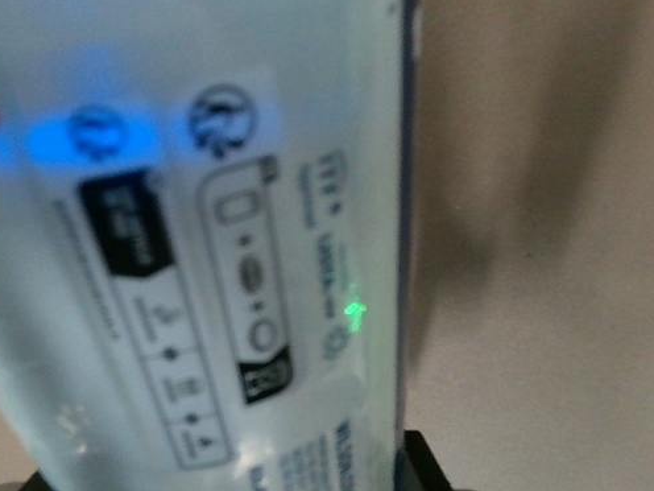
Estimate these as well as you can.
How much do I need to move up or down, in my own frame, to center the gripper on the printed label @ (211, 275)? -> up 69 mm
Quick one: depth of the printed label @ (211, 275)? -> 70 mm
